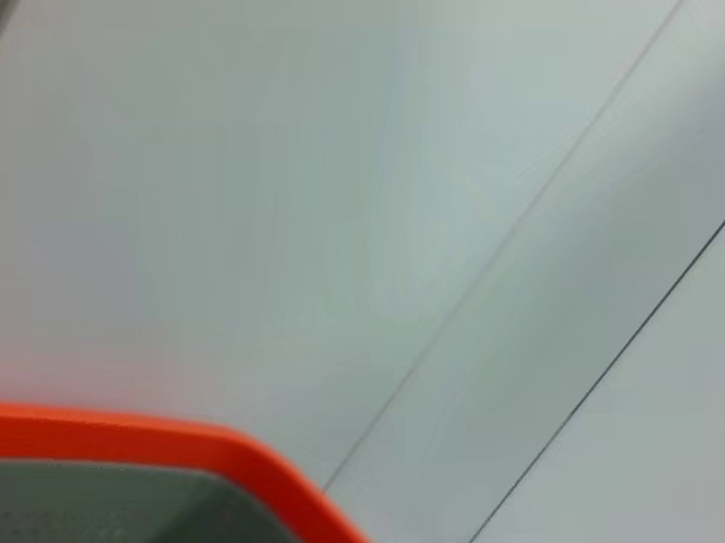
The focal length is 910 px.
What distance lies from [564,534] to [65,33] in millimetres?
784

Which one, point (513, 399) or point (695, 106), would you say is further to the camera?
point (513, 399)

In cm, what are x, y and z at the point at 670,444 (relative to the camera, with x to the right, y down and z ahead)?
(29.4, 16.7, 89.9)

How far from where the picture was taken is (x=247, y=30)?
0.357 meters

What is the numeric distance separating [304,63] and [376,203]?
116 millimetres

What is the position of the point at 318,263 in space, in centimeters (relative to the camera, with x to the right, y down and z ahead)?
(-2.4, -0.4, 48.5)

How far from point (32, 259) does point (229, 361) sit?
0.505 ft

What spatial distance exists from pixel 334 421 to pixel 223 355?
15.6cm

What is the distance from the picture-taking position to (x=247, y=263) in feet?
1.456

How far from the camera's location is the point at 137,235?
1.253 feet

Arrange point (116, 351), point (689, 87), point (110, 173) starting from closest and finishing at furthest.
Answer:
point (110, 173) < point (116, 351) < point (689, 87)

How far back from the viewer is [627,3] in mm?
550

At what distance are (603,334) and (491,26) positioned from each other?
48.4 cm

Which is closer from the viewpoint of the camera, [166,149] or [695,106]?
[166,149]

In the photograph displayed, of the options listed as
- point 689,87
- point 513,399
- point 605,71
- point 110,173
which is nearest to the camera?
point 110,173

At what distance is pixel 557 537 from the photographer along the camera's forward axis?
94.2 centimetres

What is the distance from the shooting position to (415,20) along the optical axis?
423mm

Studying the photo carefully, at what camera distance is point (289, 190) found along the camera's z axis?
1.416 ft

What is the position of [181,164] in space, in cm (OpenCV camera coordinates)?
(-7.5, -4.4, 37.5)

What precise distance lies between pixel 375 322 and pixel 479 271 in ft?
0.317

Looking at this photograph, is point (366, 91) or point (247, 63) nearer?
point (247, 63)

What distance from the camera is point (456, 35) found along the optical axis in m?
0.451

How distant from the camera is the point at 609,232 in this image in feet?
2.432
